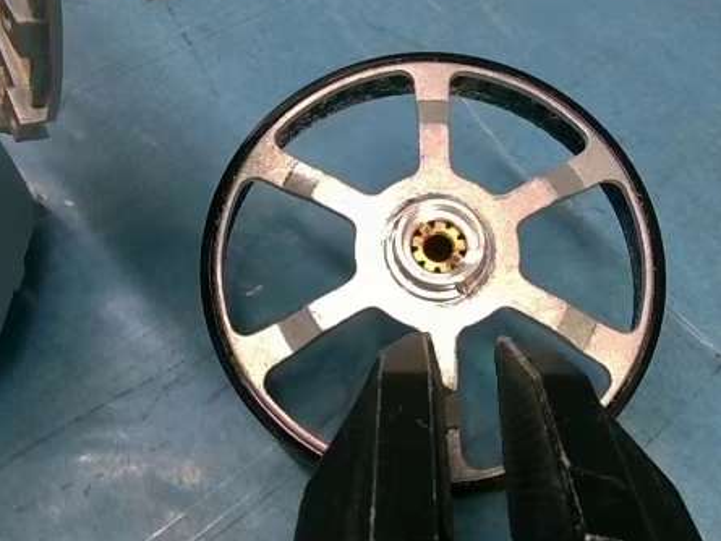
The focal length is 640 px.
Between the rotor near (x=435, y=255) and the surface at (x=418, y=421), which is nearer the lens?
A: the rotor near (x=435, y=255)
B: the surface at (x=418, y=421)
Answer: B
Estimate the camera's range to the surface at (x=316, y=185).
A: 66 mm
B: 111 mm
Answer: B
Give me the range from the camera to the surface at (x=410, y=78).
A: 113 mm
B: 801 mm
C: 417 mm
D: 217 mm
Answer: A
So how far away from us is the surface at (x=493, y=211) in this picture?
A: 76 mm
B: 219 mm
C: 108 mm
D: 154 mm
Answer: C
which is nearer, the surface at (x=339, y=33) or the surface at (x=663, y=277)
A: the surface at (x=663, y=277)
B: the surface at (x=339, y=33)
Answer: A
